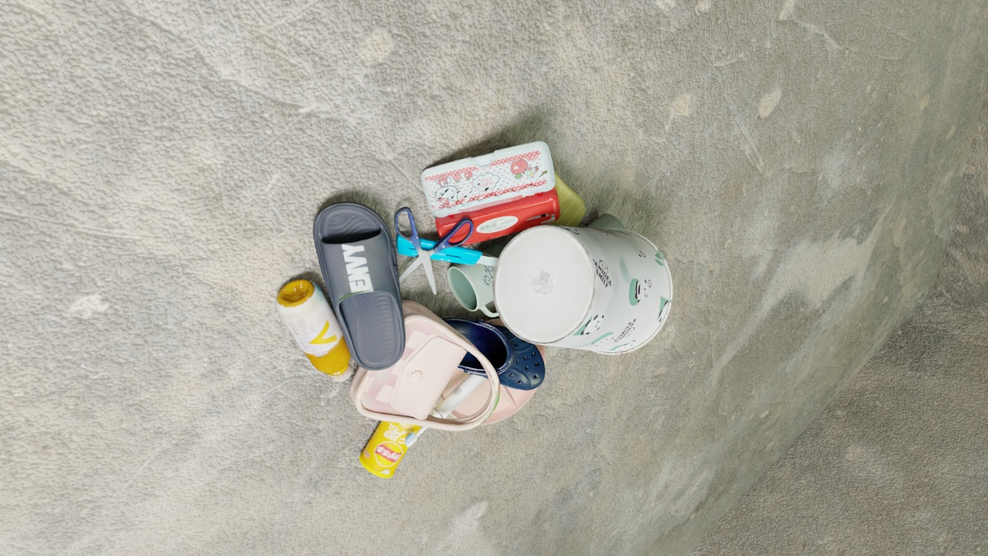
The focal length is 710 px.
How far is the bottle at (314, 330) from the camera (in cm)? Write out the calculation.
Edges: (287, 281), (344, 380)
True size across the view ≈ 17.0 cm
Apparent size = √((344 − 287)² + (380 − 281)²) = 114 px
Distance = focal length × true size / apparent size = 710 × 17.0 / 114 = 105.9 cm
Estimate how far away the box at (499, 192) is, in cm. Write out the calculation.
Edges: (430, 209), (555, 178)
True size across the view ≈ 20.3 cm
Apparent size = √((555 − 430)² + (209 − 178)²) = 129 px
Distance = focal length × true size / apparent size = 710 × 20.3 / 129 = 111.7 cm
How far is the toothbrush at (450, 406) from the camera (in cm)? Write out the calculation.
Edges: (405, 445), (479, 375)
True size across the view ≈ 18.2 cm
Apparent size = √((479 − 405)² + (445 − 375)²) = 102 px
Distance = focal length × true size / apparent size = 710 × 18.2 / 102 = 126.7 cm
